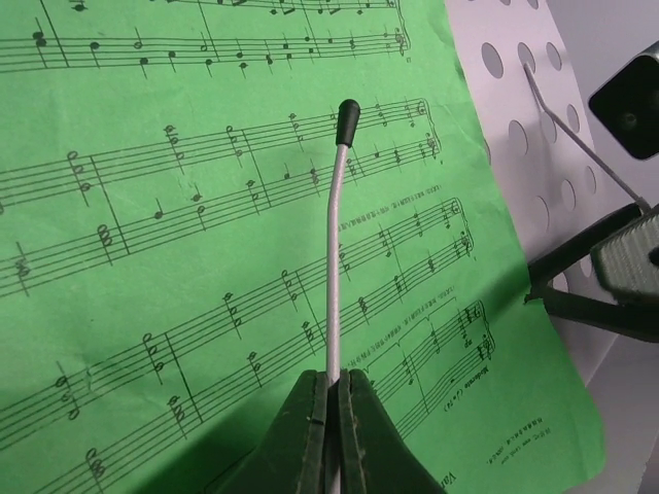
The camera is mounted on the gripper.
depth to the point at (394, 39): 162 millimetres.
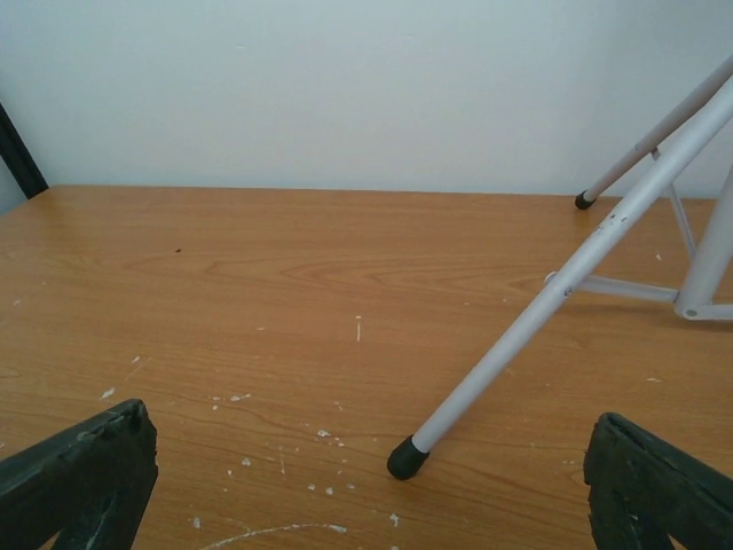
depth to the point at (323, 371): 371 millimetres.
